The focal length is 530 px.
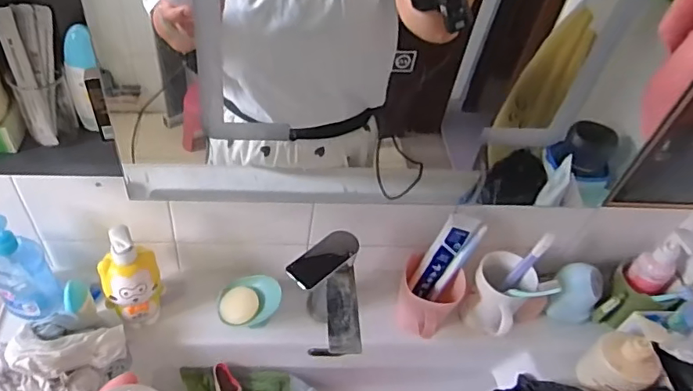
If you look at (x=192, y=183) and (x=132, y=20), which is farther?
(x=132, y=20)

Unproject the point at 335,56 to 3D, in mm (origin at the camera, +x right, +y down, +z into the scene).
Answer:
(-23, -222, 871)

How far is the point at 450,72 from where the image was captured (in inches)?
87.53

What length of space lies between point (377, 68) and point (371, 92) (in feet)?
0.146

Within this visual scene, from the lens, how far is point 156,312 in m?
0.746

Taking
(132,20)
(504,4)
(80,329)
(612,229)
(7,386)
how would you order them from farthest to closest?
(504,4), (132,20), (612,229), (80,329), (7,386)

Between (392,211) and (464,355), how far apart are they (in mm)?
254

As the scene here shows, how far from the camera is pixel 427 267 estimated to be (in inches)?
31.08

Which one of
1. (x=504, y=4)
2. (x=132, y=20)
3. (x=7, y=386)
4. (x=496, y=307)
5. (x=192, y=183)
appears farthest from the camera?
(x=504, y=4)

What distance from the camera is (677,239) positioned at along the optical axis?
80.2cm

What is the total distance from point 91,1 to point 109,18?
3.31 inches

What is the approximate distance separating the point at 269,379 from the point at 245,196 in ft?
1.197

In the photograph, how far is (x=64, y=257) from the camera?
0.745 metres

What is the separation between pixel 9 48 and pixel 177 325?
1.494 feet

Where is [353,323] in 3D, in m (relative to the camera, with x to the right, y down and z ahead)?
(0.005, 0.159, 0.655)

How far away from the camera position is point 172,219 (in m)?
0.724

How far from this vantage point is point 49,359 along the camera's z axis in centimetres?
60.2

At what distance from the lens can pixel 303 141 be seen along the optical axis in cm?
98.0

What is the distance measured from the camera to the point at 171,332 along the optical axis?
2.501 feet

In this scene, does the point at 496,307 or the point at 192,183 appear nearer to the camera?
the point at 496,307

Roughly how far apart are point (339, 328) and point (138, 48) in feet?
5.828

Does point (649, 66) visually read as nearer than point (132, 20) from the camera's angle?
Yes

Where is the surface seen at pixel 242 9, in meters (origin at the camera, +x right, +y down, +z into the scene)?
(-0.164, -0.284, 0.814)
